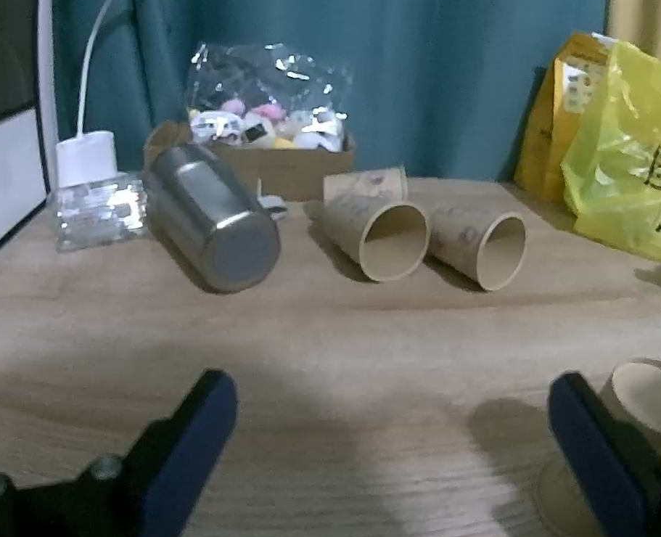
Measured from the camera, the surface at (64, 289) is 35.8 centimetres away.
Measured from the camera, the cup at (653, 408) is 15.5 centimetres away.
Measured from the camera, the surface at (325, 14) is 55.4 centimetres away.
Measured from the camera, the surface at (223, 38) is 54.5 centimetres away.
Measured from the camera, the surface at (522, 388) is 27.6 centimetres away.
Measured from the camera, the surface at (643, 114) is 43.6 centimetres away.
